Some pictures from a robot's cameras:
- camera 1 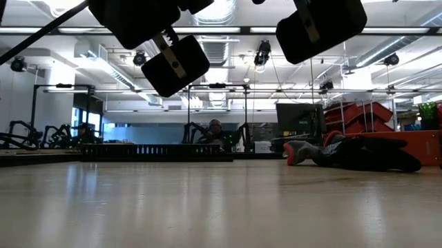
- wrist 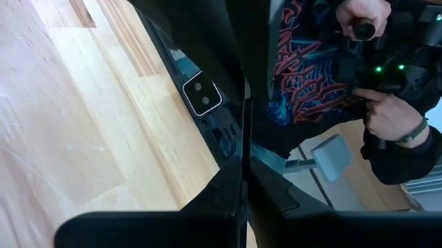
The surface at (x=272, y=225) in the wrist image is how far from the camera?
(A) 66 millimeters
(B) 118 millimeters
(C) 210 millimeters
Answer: A
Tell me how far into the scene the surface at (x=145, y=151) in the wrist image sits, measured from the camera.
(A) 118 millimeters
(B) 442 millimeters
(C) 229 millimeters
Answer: C
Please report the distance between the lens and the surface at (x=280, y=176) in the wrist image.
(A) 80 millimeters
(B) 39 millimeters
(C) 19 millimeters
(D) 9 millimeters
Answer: A
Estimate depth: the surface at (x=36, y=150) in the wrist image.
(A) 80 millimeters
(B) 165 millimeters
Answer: B
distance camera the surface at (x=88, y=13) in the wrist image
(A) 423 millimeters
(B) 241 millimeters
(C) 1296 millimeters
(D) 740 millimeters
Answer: B
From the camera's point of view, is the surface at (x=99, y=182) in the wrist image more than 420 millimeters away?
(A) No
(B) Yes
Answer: A
